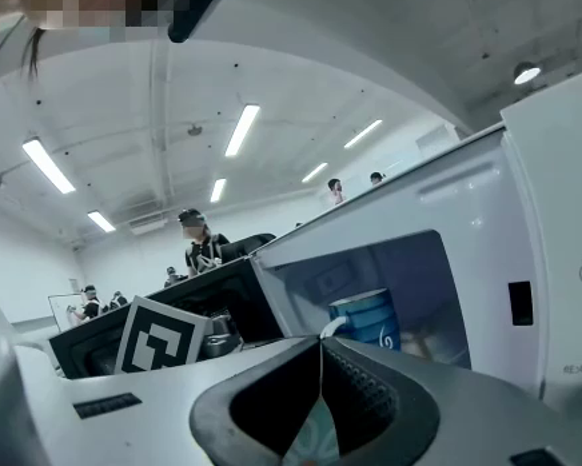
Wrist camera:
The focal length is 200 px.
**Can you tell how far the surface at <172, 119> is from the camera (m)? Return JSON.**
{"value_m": 2.90}

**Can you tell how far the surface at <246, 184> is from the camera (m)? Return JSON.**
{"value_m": 5.85}

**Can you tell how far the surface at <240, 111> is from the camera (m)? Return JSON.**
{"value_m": 3.39}

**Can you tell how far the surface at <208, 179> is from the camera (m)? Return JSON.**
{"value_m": 5.18}

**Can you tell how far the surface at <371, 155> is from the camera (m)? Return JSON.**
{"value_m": 4.93}

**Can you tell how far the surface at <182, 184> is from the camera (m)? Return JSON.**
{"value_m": 4.94}

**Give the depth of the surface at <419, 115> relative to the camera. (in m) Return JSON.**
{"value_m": 3.88}

